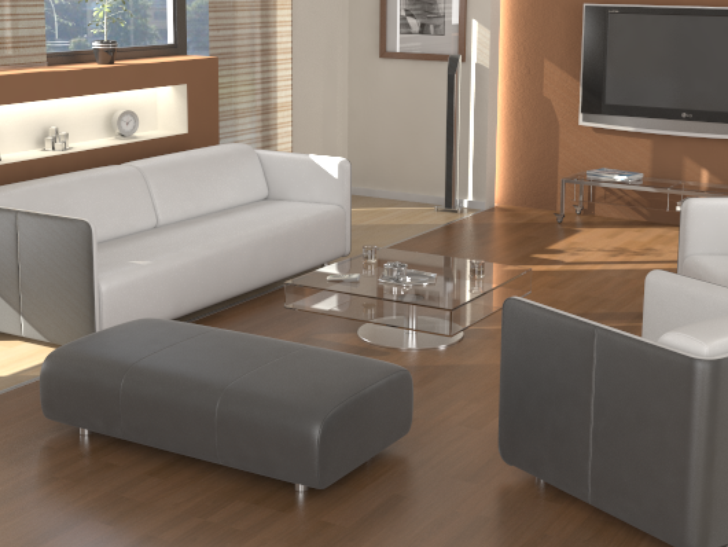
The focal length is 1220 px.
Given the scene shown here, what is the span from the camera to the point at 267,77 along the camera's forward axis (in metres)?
8.63

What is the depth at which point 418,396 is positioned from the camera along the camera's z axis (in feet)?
17.1

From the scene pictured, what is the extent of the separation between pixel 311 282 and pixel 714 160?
12.7 feet

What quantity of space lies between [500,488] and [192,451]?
3.58ft

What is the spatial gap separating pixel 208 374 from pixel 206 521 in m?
0.58

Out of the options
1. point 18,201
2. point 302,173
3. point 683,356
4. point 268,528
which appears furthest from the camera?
point 302,173

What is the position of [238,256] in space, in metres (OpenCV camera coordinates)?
(-0.66, -0.09, 6.43)

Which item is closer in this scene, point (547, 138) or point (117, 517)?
point (117, 517)

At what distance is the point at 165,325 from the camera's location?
4.99 m

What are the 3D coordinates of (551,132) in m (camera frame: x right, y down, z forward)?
(1.41, -1.06, 9.07)

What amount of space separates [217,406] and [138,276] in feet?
5.46

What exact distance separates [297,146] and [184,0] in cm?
152

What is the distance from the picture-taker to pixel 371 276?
19.6ft

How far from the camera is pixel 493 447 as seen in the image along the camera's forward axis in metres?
4.66

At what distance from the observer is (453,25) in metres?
9.02

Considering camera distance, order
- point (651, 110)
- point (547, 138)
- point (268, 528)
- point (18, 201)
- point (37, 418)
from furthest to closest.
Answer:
point (547, 138)
point (651, 110)
point (18, 201)
point (37, 418)
point (268, 528)

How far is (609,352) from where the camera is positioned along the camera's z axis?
3.87m

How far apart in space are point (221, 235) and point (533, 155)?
3477 millimetres

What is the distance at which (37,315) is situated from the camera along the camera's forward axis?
5.73 meters

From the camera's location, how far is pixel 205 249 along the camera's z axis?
20.4 ft

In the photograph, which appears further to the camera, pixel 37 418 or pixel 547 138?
pixel 547 138

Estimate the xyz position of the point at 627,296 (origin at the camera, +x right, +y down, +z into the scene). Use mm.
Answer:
(1470, 125, 6799)
